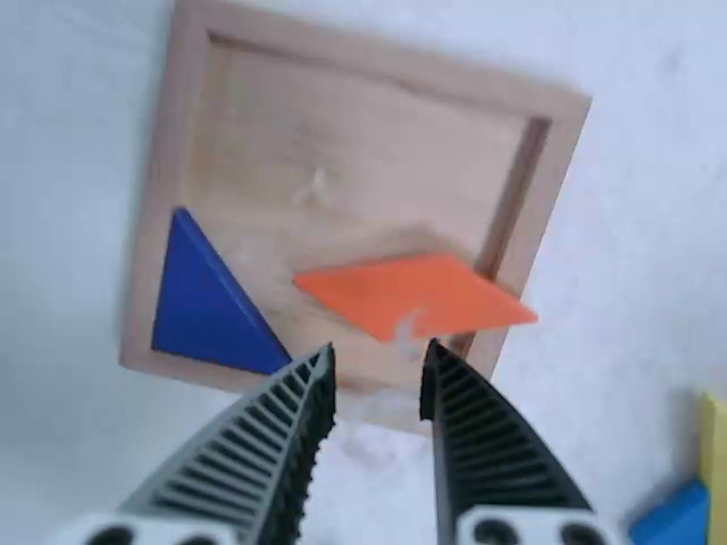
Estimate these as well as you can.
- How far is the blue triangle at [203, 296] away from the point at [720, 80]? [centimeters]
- 17.1 centimeters.
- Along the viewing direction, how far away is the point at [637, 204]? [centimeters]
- 16.1 centimeters.
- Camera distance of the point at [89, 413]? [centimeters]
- 18.4 centimeters.
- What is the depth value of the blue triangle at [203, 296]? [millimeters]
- 164 millimeters.
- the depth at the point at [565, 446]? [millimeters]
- 185 millimeters.
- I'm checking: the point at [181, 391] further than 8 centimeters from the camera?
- Yes.
